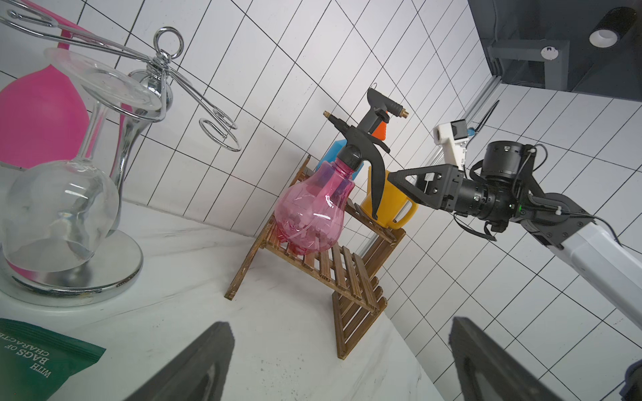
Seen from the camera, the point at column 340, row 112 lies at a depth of 0.655 m.
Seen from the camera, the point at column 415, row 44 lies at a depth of 0.656 m.
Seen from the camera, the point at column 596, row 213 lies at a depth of 0.577 m.
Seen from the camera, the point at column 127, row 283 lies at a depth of 0.345 m.
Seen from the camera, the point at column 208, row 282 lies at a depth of 0.442 m.
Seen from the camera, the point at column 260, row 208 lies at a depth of 0.665 m.
